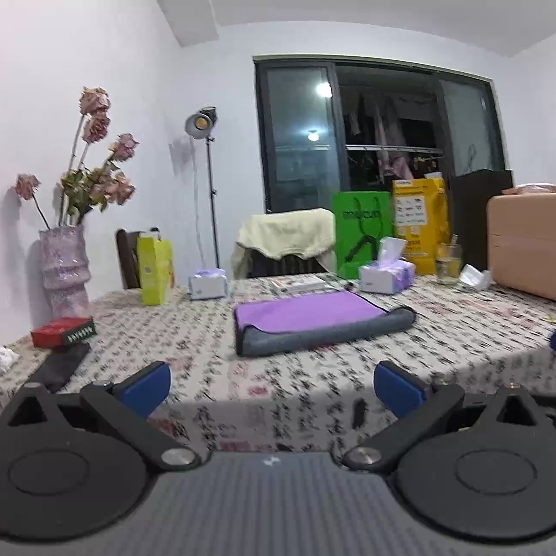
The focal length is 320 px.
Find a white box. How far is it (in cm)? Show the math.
Position in the image: (206, 284)
Endpoints: (188, 286), (227, 282)
Size in the image = sqrt((227 - 188)^2 + (286 - 282)^2) = 39 px
Physical size: about 10.5 cm
Distance from the camera = focal length * physical size / size in the image = 320 * 10.5 / 39 = 86.2 cm
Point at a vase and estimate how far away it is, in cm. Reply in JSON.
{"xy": [66, 275], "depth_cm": 65.0}
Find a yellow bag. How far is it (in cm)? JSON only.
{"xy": [420, 203], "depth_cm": 91.0}
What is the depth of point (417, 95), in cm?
311.8
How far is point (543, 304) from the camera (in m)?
0.495
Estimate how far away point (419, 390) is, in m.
0.098
